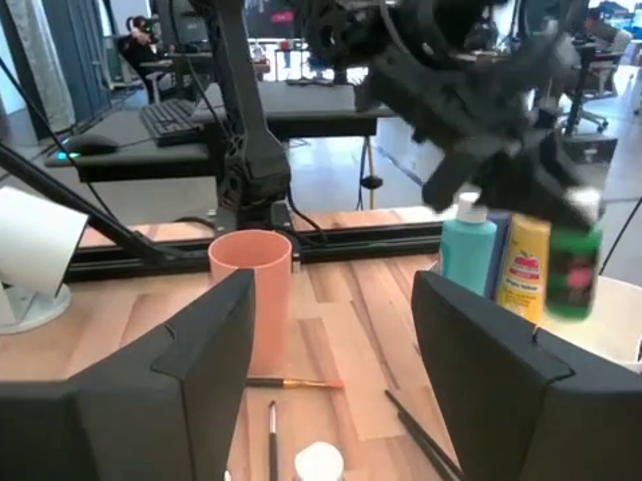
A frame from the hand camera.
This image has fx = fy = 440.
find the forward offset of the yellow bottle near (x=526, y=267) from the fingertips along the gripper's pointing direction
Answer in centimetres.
29.5
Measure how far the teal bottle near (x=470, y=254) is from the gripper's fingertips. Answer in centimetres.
33.7
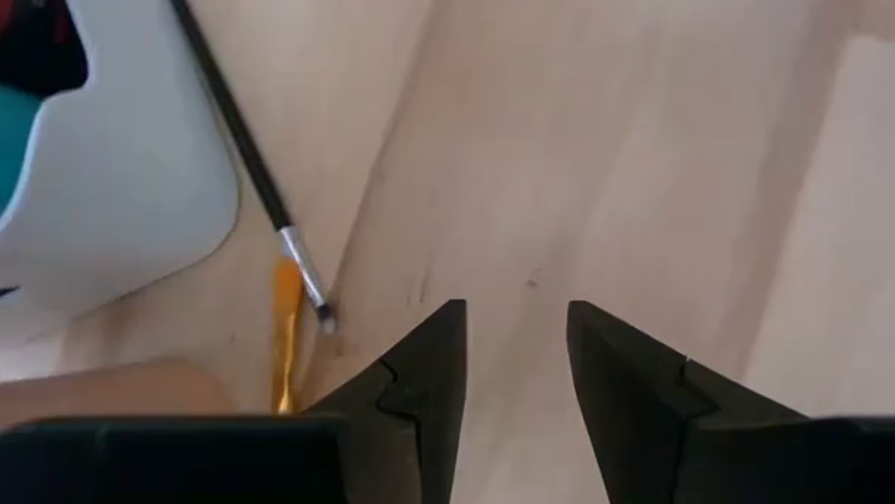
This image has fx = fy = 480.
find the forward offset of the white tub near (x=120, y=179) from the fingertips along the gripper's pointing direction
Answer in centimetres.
1.8
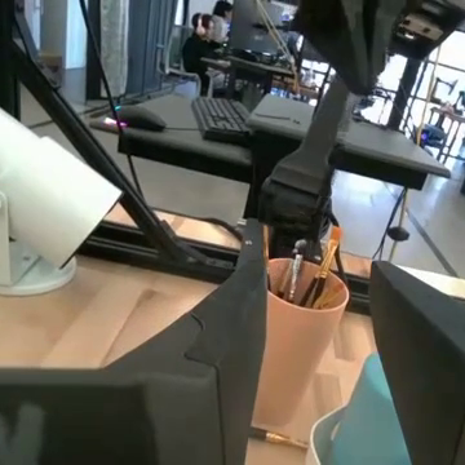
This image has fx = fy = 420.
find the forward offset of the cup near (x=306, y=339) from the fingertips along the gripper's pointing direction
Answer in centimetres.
16.9
